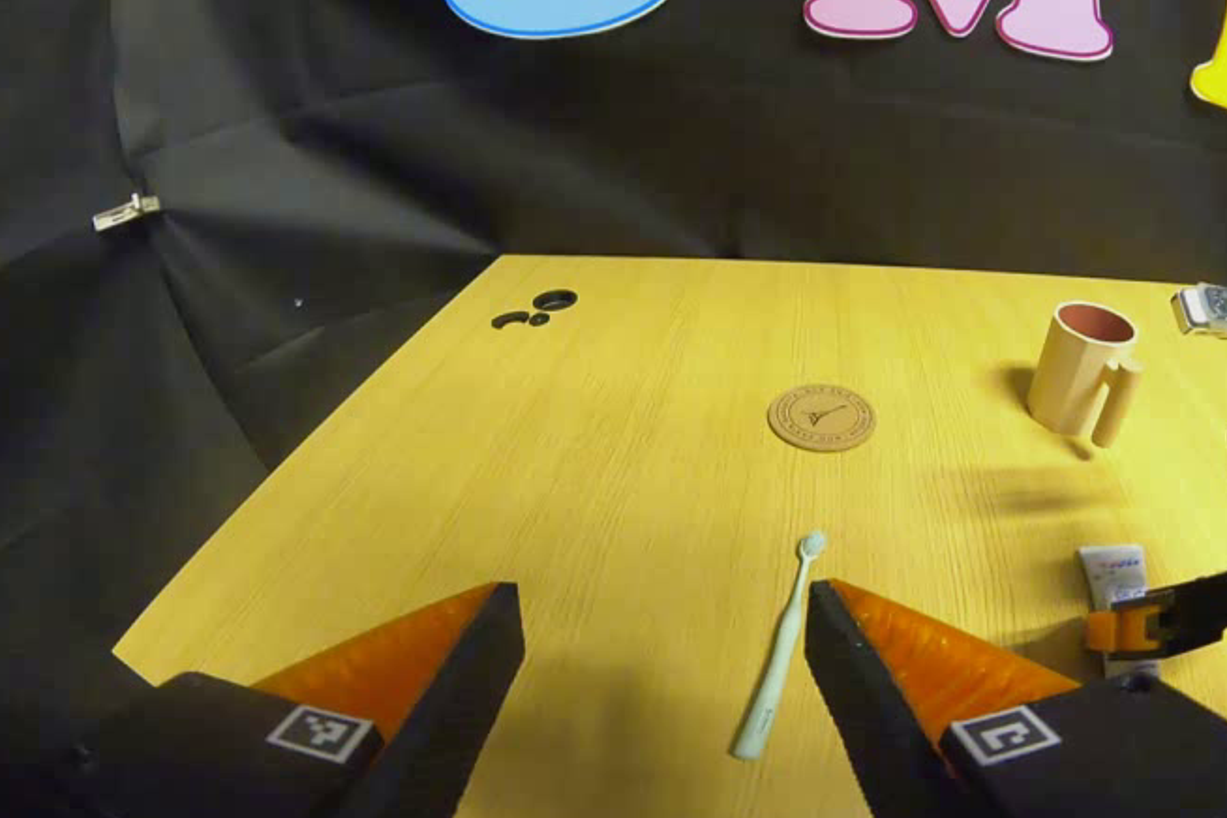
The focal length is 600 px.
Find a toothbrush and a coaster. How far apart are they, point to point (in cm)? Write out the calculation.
Toothbrush: pixel (781, 651), depth ~ 28.1 cm
Coaster: pixel (820, 417), depth ~ 47.9 cm
Gap in the image plane ~ 13.4 cm
Depth gap = 47.9 - 28.1 = 19.8 cm
Total distance = sqrt(gap in the image plane**2 + depth gap**2) = sqrt(13.4**2 + 19.8**2) = 23.9 cm
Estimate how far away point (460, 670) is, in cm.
9.9
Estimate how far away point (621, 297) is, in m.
0.695
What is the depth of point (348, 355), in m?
0.751
